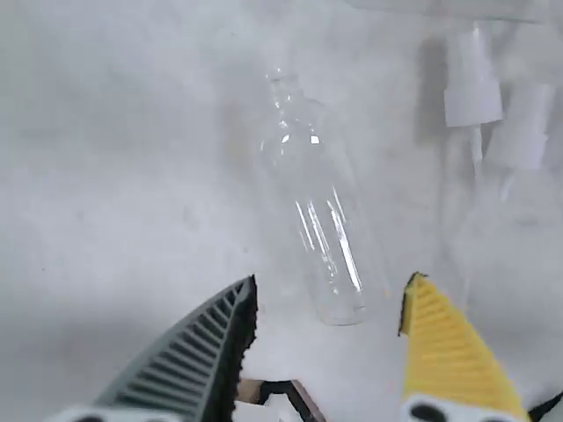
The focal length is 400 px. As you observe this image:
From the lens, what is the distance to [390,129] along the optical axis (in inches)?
7.39

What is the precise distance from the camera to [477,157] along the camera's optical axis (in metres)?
0.19

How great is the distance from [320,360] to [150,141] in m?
0.15

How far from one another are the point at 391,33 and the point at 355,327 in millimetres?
150

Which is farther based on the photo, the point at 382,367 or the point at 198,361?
the point at 382,367

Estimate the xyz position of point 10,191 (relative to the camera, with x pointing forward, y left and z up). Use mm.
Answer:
(192, 130, 10)

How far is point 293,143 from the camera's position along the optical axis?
18.9cm

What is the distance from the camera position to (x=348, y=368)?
0.753 feet

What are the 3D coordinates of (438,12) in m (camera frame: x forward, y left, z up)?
(0.174, -0.068, 0.087)

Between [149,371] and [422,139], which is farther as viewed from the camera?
[422,139]

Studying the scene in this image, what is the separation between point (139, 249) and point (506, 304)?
0.20 metres

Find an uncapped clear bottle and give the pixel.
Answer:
(316,220)

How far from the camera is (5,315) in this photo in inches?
8.31

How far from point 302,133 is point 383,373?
0.480 ft

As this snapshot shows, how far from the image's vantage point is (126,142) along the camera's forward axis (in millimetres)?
186

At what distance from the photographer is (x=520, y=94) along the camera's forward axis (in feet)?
0.61

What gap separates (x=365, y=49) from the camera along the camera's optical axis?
177 mm
